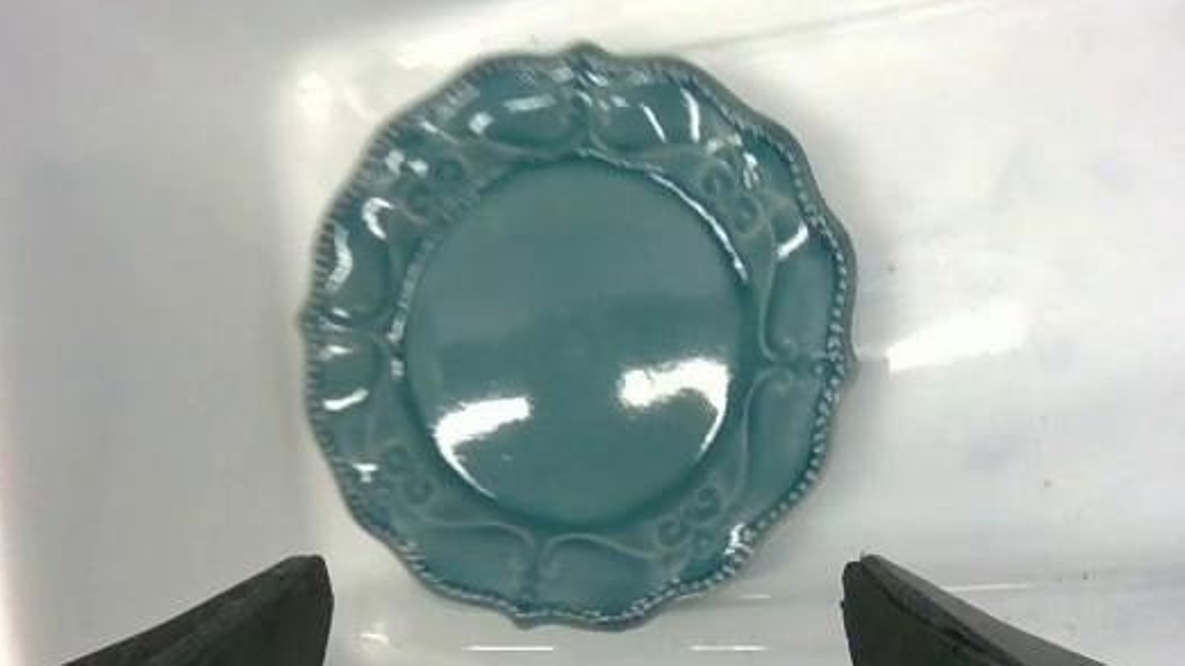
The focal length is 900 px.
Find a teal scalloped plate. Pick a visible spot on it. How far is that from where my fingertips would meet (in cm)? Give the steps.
Where the fingertips would meet: pixel (580, 574), depth ≈ 14.9 cm
Teal scalloped plate: pixel (574, 321), depth ≈ 33.2 cm
Forward = object depth - fingertip depth = 33.2 - 14.9 = 18.3 cm
Right of the fingertips ≈ -0.4 cm
Down from the fingertips ≈ -7.2 cm
Straight-line distance = √(forward² + right² + down²) = √(18.3² + (-0.4)² + (-7.2)²) = 19.7 cm
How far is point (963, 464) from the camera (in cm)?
30.8
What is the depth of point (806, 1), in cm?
30.9
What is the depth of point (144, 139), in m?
0.287
